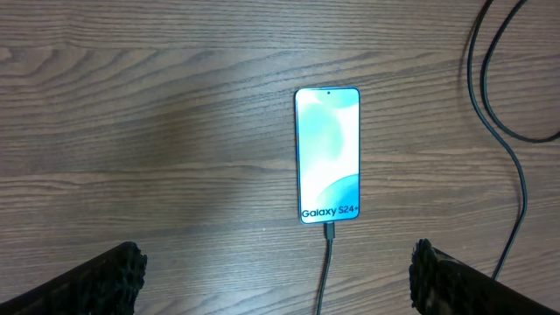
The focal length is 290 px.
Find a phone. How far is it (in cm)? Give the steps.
Pixel: (327, 105)
Edges: (327, 87), (328, 221)
Size in the image = √((328 - 327)² + (221 - 87)²) = 134 px
Physical size ≈ 15.7 cm
Depth = focal length · physical size / size in the image = 290 · 15.7 / 134 = 34.0 cm
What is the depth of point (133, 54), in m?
0.284
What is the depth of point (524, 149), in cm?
38.8
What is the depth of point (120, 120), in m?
0.292
